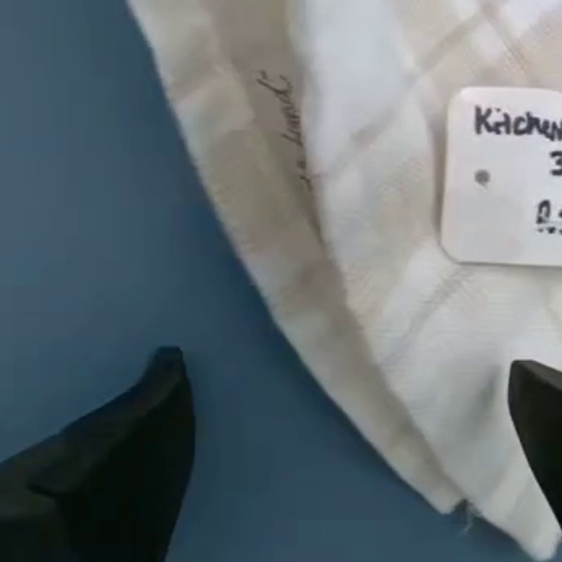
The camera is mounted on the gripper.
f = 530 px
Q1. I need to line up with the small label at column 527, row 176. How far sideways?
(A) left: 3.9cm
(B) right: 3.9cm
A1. B

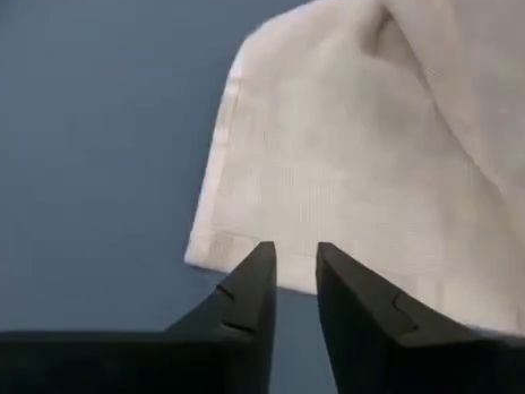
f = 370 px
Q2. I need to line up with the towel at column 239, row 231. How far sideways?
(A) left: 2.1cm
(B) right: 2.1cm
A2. A

